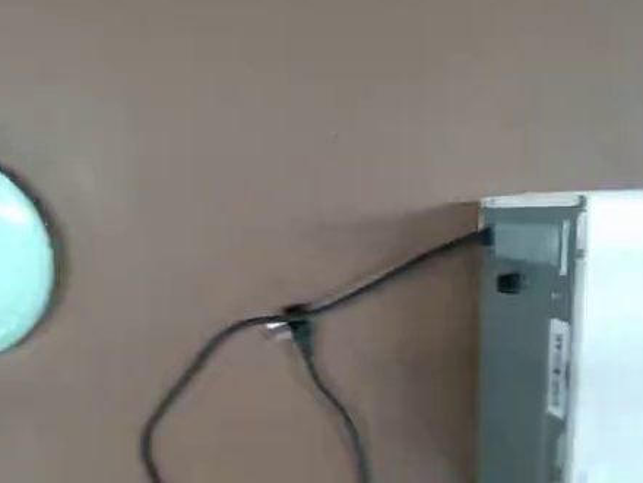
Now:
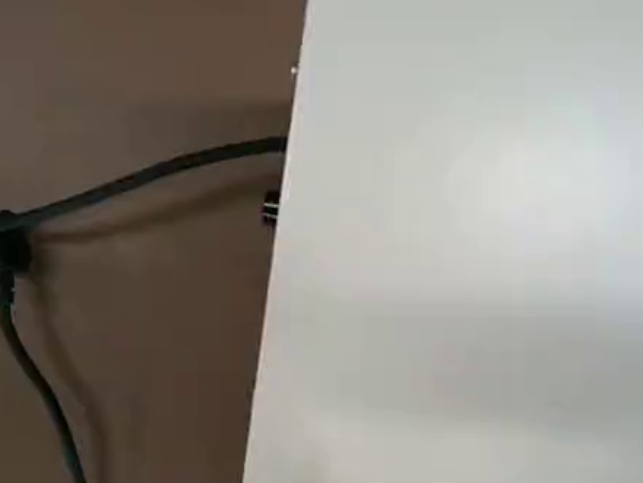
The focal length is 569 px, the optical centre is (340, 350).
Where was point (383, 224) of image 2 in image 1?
[624, 306]
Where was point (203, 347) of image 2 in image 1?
[420, 359]
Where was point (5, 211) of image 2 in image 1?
[296, 303]
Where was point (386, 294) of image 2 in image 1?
[627, 332]
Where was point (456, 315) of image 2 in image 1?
out of view
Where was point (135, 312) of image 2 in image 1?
[376, 347]
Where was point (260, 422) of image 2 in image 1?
[584, 389]
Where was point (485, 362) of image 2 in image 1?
out of view
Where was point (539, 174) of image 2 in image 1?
out of view
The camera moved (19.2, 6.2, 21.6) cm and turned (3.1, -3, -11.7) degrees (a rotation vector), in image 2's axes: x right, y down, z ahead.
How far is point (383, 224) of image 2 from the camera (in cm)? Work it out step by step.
Same point in image 1: (624, 306)
Lens distortion: small
With the camera's turn undone = (624, 306) rotated by (-3.1, 3, 11.7) degrees = (662, 399)
Disparity in x = 662 - 383 = 279 px
Pixels from centre = 662 - 340 = 322 px
Depth = (focal length * move right - pixels from centre * move ahead) / disparity = (569 * 19.2 - 322 * 21.6) / 279 = (10924.8 - 6955.2) / 279 = 3969.6 / 279 = 14.2 cm
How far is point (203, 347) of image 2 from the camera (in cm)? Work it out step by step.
Same point in image 1: (420, 359)
Lens distortion: small
With the camera's turn undone = (420, 359) rotated by (-3.1, 3, 11.7) degrees = (444, 409)
Disparity in x = 444 - 203 = 241 px
Pixels from centre = 444 - 340 = 104 px
Depth = (focal length * move right - pixels from centre * move ahead) / disparity = (569 * 19.2 - 104 * 21.6) / 241 = (10924.8 - 2246.4) / 241 = 8678.4 / 241 = 36.0 cm
